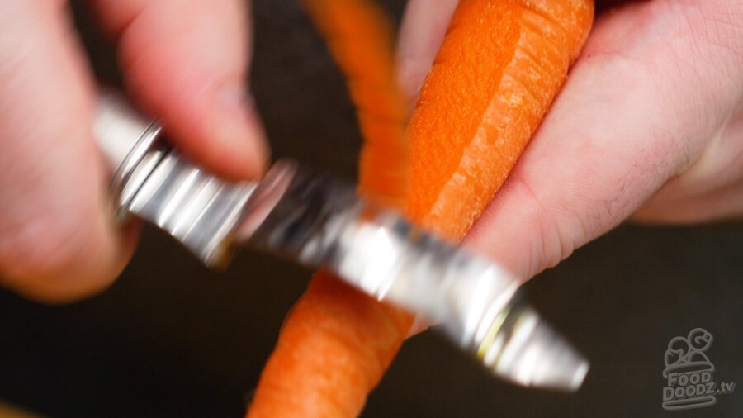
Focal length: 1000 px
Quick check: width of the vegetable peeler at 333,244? 1.7 centimetres.
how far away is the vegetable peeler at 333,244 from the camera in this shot 20.2 centimetres.
